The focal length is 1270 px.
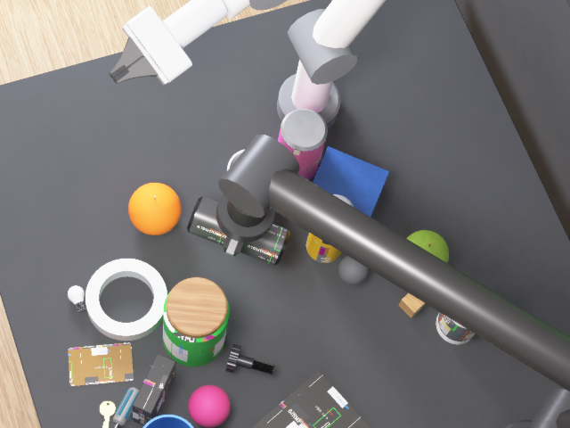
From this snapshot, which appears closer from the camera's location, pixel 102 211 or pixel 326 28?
pixel 326 28

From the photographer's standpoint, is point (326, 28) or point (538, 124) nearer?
point (326, 28)

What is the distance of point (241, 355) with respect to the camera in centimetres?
173.6

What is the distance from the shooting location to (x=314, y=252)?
5.900 feet

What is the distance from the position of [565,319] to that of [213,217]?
0.54m

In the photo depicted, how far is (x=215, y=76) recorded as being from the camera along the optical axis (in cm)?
192.4

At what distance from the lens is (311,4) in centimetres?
198.9

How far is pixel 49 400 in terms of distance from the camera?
67.34 inches

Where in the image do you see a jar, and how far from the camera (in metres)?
[195,322], 1.624 metres

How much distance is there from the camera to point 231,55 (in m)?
1.94

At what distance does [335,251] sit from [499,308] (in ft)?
1.32

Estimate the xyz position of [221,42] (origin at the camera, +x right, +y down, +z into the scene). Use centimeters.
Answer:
(-9.8, -26.4, 194.7)

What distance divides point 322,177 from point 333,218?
1.138 ft

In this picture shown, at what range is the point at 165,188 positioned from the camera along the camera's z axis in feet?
5.83

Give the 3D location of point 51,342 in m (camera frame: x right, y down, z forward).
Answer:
(-0.321, 0.177, 1.741)

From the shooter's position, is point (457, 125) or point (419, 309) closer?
point (419, 309)

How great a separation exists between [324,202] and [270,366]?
1.112ft

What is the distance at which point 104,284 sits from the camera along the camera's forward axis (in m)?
1.77

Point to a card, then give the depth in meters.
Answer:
(101, 364), 1.736 meters
